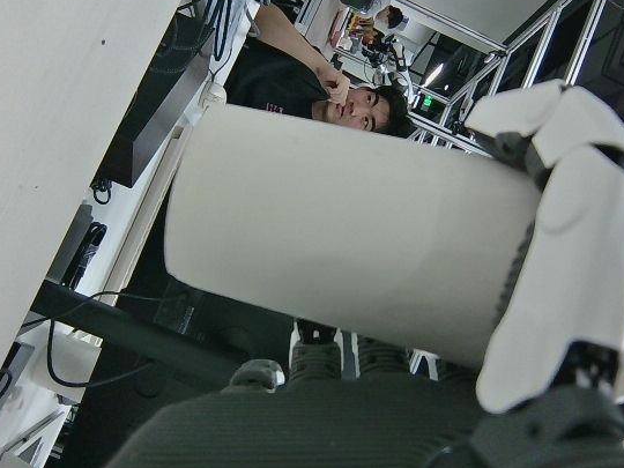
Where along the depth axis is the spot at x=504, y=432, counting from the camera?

~7.7 centimeters

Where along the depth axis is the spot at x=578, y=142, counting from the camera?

~9.1 centimeters

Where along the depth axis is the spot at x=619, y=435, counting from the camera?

~7.1 centimeters

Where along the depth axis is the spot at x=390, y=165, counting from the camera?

~12.3 centimeters

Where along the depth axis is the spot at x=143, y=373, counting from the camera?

~67.4 centimeters

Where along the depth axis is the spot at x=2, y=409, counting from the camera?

~69.8 centimeters

